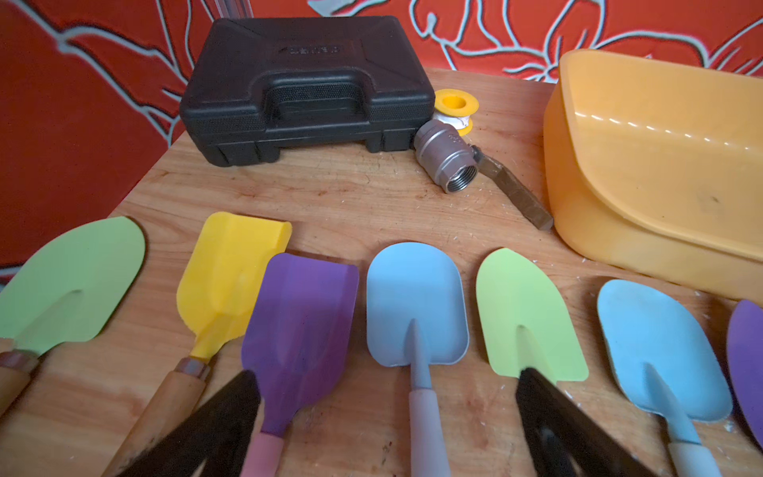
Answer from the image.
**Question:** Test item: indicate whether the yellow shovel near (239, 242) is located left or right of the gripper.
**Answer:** left

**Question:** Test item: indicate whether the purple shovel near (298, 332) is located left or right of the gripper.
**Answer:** left

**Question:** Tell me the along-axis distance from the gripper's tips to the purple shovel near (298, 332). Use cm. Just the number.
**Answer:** 6.9

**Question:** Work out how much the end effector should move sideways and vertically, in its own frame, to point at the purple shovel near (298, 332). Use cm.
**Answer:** left by 5.9, then down by 5.0

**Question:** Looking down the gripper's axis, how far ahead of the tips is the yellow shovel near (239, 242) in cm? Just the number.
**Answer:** 12.2

